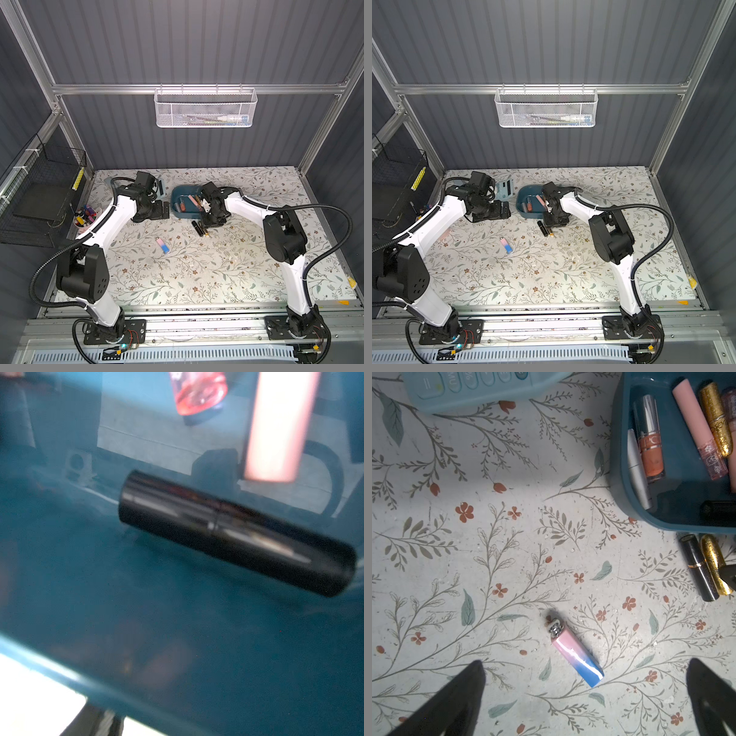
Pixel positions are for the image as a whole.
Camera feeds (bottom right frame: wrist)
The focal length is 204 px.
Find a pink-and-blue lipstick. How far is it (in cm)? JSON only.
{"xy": [575, 655], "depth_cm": 21.3}
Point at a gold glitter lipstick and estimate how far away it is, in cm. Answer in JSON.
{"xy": [714, 564], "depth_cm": 23.3}
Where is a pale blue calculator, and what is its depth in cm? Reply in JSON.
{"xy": [482, 388], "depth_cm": 17.2}
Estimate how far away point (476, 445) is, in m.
0.193
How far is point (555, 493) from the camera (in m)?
0.213
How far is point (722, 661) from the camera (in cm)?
27.7
